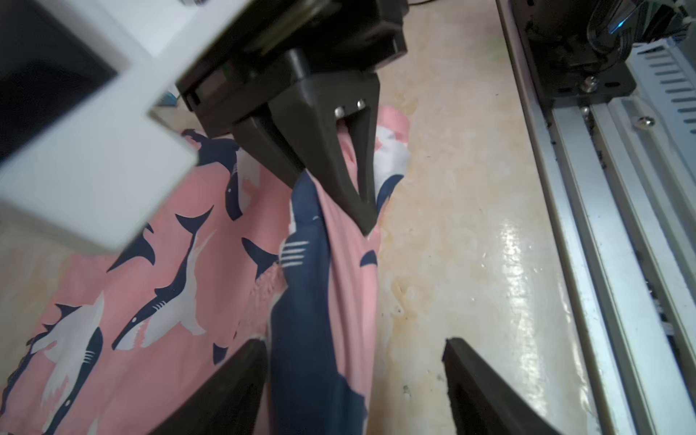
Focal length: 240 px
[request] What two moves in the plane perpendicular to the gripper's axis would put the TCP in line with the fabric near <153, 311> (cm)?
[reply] Move 19 cm to the left and 9 cm down.
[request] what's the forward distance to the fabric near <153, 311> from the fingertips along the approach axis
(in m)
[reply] Looks like 0.10 m.
